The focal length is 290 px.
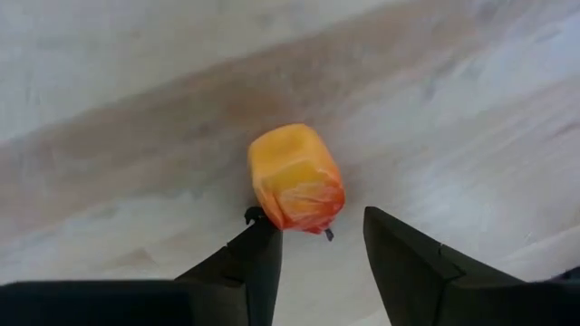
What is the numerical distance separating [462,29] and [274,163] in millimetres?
70

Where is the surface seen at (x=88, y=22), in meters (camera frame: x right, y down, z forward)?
(-0.048, -0.034, 0.068)

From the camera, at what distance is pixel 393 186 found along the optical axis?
0.365 feet

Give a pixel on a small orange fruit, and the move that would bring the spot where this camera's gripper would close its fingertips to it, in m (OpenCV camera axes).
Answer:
(296, 177), offset (-0.009, -0.016, -0.034)

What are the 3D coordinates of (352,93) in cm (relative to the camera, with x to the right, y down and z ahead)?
(1.9, -2.2, 9.0)

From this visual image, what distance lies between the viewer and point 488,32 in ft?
0.295

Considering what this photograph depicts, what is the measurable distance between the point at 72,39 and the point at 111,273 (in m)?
0.077

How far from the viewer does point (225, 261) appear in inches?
2.61

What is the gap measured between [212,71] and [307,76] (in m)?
0.027

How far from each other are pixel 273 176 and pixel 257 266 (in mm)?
23

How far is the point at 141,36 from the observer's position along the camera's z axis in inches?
2.82

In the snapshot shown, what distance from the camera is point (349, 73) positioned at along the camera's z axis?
87 mm

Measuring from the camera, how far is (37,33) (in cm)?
6.7

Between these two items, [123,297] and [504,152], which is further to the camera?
[504,152]

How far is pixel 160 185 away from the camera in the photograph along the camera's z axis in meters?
0.091

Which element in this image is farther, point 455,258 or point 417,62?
point 417,62

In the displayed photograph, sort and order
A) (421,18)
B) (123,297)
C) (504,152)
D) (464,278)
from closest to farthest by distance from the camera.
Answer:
1. (123,297)
2. (464,278)
3. (421,18)
4. (504,152)

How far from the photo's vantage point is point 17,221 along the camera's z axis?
87 mm
